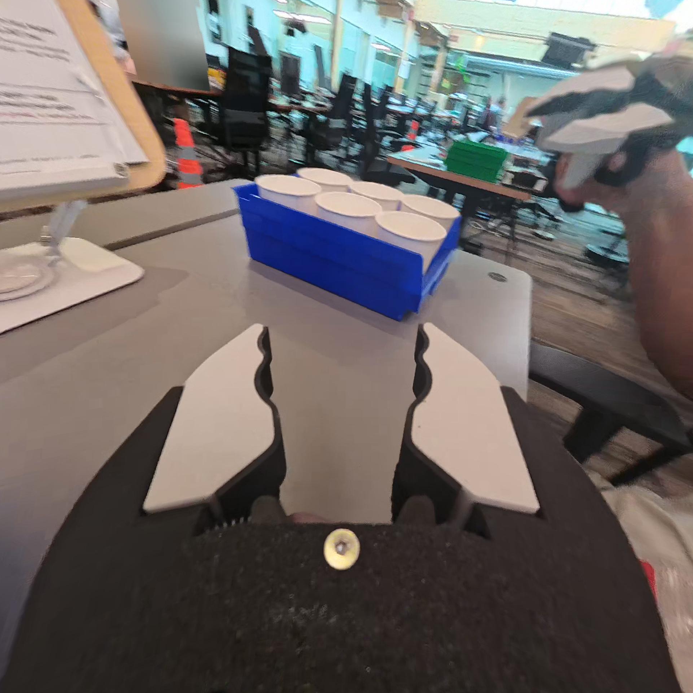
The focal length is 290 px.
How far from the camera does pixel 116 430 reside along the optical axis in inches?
9.03

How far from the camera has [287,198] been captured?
1.280ft

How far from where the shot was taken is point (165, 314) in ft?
1.11

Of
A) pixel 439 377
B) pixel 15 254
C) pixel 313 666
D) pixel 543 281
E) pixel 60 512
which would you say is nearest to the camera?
pixel 313 666

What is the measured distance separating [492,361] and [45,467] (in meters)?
0.43

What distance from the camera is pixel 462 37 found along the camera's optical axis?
479.3 cm

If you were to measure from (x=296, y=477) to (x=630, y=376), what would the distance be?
2.15 m

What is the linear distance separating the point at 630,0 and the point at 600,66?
6.85 metres

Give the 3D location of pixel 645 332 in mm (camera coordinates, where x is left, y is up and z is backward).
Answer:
(-374, 18, -365)

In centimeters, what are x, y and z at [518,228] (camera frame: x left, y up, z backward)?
(-206.9, 143.7, -351.7)

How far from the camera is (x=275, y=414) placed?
0.08 meters

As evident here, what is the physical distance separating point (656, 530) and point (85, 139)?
0.68m

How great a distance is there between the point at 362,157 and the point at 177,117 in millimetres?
2076

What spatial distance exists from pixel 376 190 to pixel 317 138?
3.58 metres

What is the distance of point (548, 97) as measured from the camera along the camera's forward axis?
0.25 m

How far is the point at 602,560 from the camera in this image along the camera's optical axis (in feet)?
0.17

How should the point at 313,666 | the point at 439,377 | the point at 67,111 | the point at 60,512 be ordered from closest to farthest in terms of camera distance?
the point at 313,666
the point at 439,377
the point at 60,512
the point at 67,111

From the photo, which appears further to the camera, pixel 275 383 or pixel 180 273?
pixel 180 273

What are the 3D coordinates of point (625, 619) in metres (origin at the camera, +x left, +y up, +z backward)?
(-0.043, -0.042, -0.045)

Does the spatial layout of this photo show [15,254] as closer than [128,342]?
No

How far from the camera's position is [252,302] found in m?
0.38

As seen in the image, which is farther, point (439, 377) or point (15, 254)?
point (15, 254)

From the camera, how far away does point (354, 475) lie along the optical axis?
9.16 inches
